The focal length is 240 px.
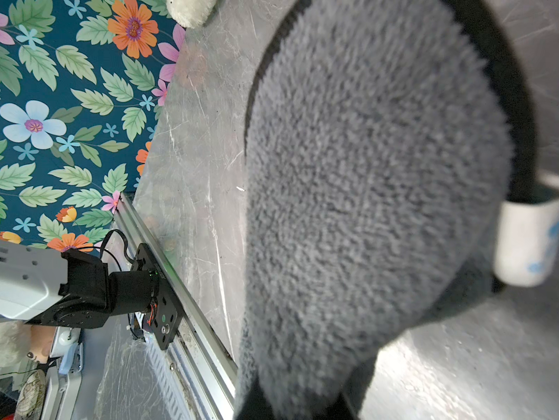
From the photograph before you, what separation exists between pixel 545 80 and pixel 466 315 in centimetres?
14.9

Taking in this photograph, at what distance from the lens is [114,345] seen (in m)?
0.512

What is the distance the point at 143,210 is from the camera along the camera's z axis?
531 millimetres

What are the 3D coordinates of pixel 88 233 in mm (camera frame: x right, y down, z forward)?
(-499, 57, 633)

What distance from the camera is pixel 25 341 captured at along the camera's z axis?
0.624 m

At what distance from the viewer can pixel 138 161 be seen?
0.626 metres

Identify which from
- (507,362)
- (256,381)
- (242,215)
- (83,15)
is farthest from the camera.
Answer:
(83,15)

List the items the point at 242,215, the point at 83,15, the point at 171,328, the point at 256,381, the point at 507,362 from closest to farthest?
the point at 256,381
the point at 507,362
the point at 242,215
the point at 171,328
the point at 83,15

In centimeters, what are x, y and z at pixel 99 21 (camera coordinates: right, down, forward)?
(-36.6, -35.6, 48.1)

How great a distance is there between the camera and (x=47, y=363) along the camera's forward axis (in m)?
0.660

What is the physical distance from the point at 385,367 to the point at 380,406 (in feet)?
0.089

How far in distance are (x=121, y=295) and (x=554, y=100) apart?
1.691ft

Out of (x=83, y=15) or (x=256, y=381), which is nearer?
(x=256, y=381)

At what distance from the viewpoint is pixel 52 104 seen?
0.489 meters

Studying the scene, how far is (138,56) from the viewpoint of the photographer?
0.539m

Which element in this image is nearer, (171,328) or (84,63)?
(171,328)

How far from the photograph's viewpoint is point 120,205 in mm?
625

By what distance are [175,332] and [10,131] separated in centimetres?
49.0

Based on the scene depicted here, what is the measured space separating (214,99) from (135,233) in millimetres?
335

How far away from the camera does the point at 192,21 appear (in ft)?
1.367

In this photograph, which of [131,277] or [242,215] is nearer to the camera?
[242,215]

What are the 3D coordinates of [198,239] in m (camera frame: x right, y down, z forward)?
(-0.124, 0.042, 0.373)

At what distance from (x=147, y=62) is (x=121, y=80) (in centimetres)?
7.1
